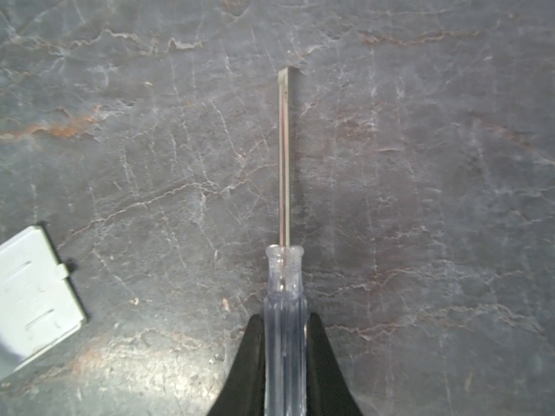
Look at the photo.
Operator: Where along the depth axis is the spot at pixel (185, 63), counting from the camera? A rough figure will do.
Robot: 11 cm
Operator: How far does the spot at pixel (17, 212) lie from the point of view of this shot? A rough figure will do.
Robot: 11 cm
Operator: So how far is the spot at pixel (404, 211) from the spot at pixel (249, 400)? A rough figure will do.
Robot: 9 cm
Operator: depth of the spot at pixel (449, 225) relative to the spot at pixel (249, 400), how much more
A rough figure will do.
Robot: 4 cm
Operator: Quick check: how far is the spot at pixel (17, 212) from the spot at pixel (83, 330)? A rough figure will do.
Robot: 6 cm
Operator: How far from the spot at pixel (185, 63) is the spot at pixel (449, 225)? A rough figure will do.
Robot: 14 cm
